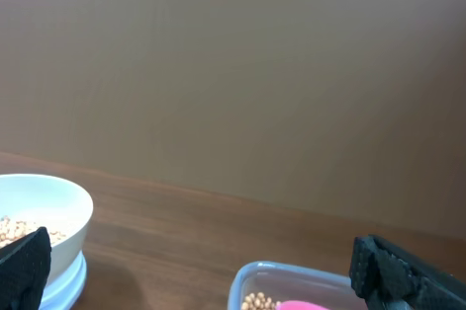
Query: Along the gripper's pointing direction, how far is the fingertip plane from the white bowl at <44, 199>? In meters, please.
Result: Approximately 0.255 m
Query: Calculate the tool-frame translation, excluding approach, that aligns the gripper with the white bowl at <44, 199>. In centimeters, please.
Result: 20.5 cm to the left and 17.3 cm down
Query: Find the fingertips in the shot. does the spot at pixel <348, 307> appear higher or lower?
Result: Lower
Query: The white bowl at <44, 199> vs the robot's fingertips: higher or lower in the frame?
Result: Higher
